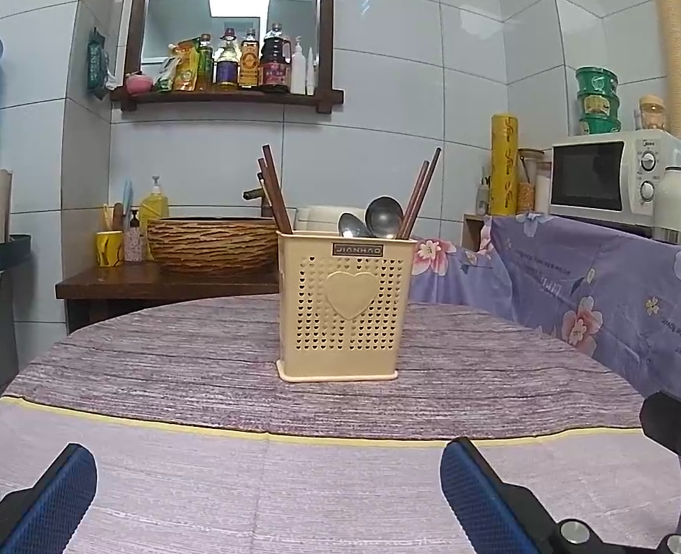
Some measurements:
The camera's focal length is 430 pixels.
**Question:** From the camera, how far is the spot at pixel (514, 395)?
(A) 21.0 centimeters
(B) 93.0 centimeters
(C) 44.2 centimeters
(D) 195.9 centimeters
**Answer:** (C)

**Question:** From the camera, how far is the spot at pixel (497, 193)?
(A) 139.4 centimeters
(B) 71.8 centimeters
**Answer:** (A)

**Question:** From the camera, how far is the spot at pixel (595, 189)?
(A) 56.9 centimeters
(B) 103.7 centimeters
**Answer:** (B)

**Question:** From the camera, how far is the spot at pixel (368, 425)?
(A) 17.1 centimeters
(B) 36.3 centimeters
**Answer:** (B)

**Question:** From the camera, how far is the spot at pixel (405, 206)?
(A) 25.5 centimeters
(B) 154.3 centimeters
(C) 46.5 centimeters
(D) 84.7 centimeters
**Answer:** (B)

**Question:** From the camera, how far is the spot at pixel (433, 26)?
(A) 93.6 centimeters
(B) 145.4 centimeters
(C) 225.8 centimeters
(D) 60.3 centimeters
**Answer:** (B)

